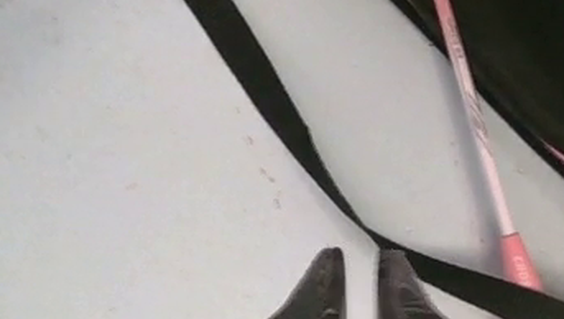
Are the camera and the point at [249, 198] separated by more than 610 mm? No
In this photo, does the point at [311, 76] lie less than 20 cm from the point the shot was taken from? No
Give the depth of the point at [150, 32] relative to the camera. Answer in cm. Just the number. 33.6
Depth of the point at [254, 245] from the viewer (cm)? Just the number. 33.0
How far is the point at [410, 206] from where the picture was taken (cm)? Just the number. 33.5
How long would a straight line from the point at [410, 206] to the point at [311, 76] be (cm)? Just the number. 7.8
